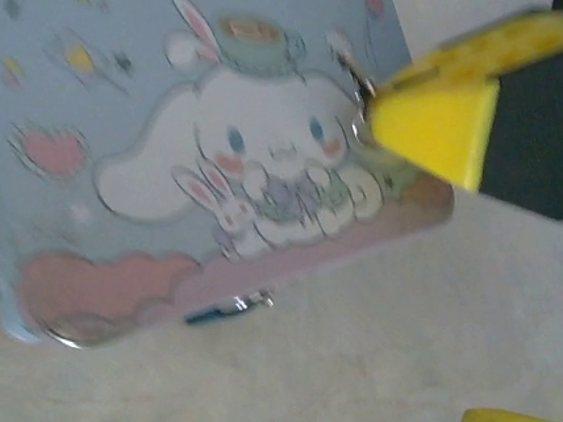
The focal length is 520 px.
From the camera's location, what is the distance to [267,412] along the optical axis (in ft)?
0.751

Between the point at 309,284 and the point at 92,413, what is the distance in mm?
122

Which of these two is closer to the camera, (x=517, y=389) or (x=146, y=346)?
(x=146, y=346)

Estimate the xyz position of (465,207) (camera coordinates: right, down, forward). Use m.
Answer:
(0.121, -0.002, 0.359)

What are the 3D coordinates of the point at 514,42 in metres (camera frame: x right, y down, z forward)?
(0.073, -0.053, 0.176)

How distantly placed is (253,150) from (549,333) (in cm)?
31.3

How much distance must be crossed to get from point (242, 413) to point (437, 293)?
6.03 inches

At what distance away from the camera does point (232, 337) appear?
0.747 ft

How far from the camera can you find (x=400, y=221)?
195 millimetres

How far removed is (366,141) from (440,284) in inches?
6.33

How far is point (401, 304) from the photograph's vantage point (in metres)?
0.299

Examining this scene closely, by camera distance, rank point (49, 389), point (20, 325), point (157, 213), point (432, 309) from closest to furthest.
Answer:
point (20, 325), point (157, 213), point (49, 389), point (432, 309)

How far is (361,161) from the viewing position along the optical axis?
19.1cm

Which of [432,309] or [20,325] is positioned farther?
[432,309]

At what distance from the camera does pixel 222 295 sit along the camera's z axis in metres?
0.145

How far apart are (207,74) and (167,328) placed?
0.350 ft

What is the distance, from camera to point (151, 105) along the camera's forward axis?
0.146 metres

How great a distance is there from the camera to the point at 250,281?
0.152 metres

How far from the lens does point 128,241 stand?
13.1cm

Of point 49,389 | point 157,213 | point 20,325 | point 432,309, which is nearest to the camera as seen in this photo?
point 20,325

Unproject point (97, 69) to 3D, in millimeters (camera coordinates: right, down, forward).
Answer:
(-50, -39, 139)

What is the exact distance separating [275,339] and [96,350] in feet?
0.281

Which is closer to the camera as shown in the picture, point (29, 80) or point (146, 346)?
point (29, 80)
